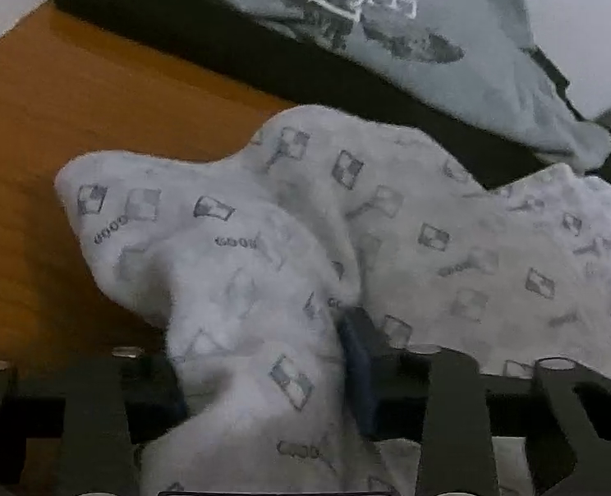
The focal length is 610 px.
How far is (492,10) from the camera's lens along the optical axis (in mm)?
519

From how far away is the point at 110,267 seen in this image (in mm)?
149

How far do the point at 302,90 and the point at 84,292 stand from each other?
0.18m

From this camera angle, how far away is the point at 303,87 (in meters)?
0.32

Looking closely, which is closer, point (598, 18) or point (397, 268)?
point (397, 268)

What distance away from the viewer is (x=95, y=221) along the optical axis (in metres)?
0.16

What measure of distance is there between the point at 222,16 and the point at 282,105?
0.07m

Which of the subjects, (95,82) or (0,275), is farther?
(95,82)

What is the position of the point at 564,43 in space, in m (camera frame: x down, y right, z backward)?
(-0.233, 0.308, -0.654)

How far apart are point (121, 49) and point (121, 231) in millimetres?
169

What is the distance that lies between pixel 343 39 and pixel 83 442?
312 millimetres

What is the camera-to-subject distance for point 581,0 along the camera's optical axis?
0.62 metres

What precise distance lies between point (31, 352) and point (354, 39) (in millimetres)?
264

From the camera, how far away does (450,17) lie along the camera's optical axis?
0.42m

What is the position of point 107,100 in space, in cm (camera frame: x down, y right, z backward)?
(-6.3, -8.6, -25.4)

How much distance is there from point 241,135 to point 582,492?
0.24 meters

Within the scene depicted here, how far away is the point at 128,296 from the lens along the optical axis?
0.15 meters

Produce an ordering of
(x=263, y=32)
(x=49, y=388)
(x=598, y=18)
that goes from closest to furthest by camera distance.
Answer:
1. (x=49, y=388)
2. (x=263, y=32)
3. (x=598, y=18)

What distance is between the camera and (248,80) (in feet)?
1.03

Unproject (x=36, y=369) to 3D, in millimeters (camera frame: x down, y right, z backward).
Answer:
(35, -73, -156)

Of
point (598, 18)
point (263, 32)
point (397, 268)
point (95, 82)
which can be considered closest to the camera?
point (397, 268)

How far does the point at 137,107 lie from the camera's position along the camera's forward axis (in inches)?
10.20

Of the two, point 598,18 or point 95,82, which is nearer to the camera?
point 95,82
